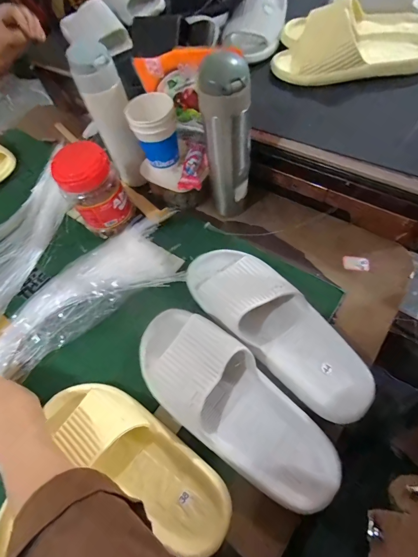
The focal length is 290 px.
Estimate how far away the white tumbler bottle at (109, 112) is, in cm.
49.0
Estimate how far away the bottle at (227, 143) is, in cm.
43.1
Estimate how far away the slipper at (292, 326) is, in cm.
37.7
